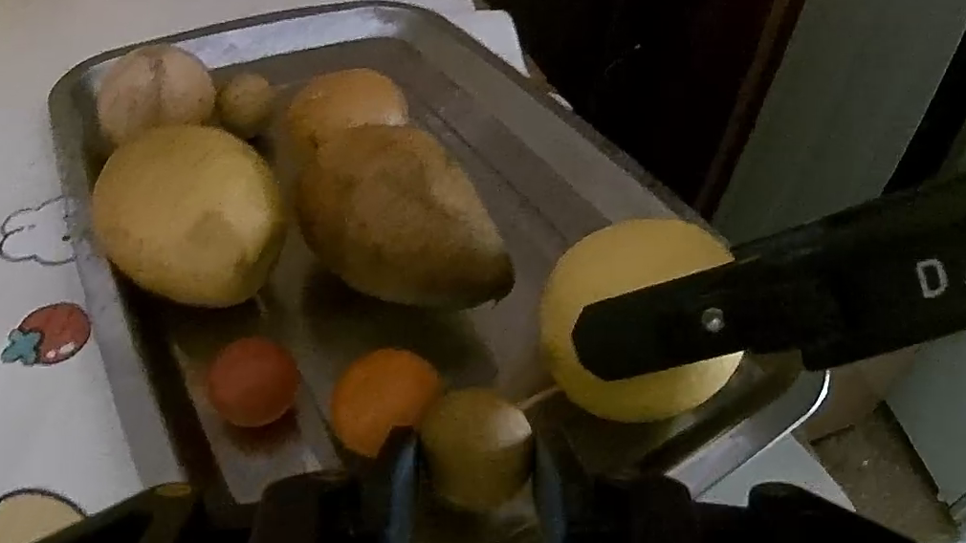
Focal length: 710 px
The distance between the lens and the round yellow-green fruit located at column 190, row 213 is 18 cm.
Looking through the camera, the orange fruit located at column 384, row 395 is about 17 cm away.
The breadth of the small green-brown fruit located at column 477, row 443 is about 2 cm.
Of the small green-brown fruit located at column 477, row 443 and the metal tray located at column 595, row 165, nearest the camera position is the small green-brown fruit.
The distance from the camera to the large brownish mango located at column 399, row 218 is 19 cm.
